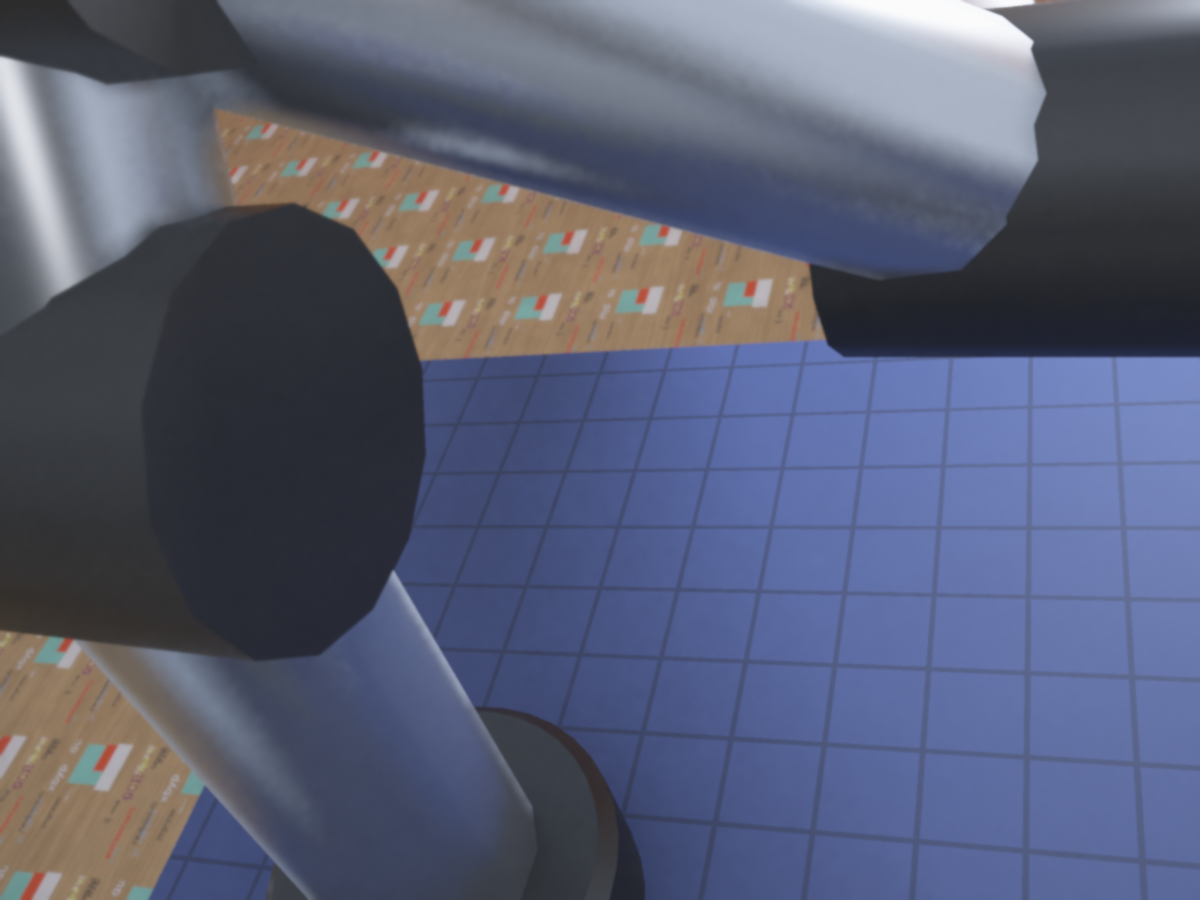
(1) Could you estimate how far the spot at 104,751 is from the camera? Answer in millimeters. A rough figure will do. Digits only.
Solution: 1564
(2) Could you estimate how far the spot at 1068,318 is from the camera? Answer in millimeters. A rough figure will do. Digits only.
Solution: 235
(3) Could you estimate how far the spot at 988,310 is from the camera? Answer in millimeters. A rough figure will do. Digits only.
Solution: 239
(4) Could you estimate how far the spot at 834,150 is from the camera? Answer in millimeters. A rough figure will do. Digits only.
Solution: 210
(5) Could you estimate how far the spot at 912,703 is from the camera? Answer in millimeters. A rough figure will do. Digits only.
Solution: 343
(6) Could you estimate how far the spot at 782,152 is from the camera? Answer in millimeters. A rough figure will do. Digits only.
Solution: 207
